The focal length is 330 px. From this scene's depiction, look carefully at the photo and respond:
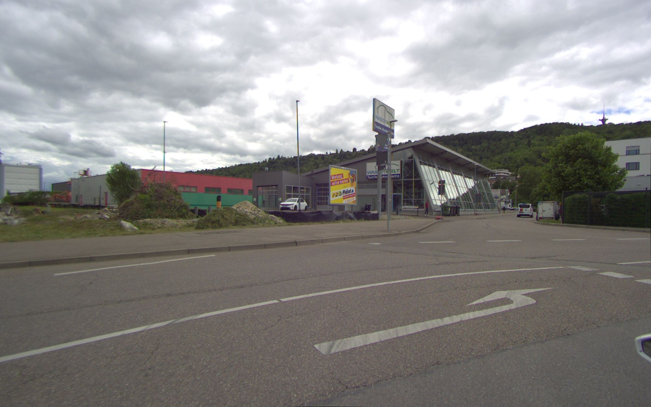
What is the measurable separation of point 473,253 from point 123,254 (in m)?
8.99

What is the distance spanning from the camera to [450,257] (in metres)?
8.66

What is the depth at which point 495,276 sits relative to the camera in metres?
6.55

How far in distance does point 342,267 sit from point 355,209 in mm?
40989

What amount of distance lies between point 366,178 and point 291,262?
41.2 meters

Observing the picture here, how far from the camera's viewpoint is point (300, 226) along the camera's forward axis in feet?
51.1

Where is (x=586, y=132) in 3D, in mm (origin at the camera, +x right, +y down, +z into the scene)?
(26121, -7183, 33753)

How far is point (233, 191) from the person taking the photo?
63.6 meters

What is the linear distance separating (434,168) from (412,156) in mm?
7482

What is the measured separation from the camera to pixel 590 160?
33100mm

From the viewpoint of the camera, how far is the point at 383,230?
14011 millimetres

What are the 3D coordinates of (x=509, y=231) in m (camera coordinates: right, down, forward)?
(8.51, 1.13, 15.70)

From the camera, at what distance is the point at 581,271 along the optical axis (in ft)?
23.8

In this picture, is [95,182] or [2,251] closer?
[2,251]

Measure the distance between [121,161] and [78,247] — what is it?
44909mm

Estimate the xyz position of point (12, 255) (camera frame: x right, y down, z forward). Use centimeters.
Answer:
(-706, 105, 746)

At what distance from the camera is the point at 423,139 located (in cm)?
4262

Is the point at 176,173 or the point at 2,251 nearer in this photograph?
the point at 2,251

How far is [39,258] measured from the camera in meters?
7.15

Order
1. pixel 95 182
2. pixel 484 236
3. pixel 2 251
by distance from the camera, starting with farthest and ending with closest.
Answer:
1. pixel 95 182
2. pixel 484 236
3. pixel 2 251

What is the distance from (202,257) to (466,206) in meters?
55.6

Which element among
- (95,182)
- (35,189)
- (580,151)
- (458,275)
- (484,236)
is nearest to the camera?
(458,275)
